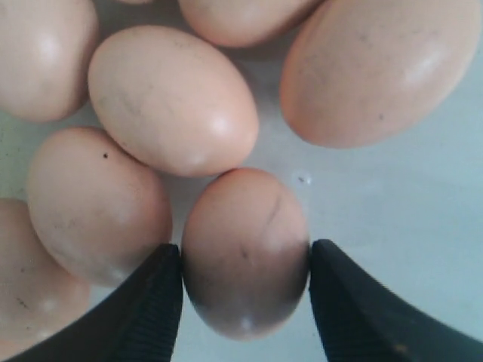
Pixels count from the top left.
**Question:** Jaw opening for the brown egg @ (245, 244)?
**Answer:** Approximately 3.8 cm.

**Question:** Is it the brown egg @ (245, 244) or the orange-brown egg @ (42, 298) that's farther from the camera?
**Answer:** The orange-brown egg.

